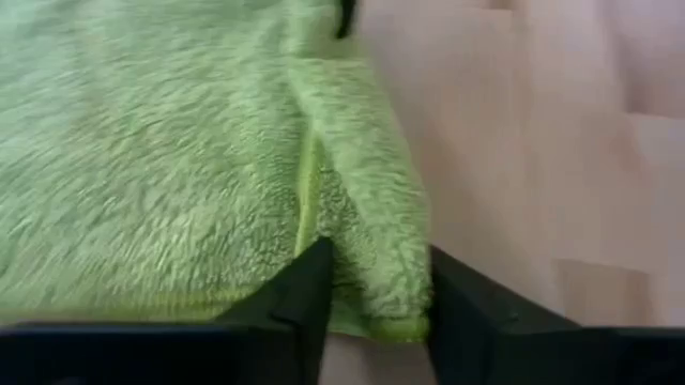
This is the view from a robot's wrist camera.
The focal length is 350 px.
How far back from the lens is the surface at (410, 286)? 0.095 metres.
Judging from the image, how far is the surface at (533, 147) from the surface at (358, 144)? 0.070 metres.
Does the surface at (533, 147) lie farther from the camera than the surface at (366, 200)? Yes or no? Yes.
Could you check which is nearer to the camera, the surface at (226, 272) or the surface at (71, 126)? The surface at (226, 272).
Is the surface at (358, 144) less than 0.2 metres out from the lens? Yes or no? Yes.
